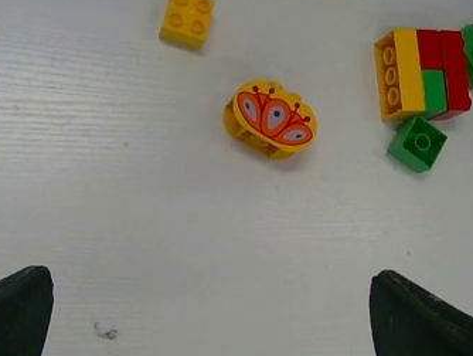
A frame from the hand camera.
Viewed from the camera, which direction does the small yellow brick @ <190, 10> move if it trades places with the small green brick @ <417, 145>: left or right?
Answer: right
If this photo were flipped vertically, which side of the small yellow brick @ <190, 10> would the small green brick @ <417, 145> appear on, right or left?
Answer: right
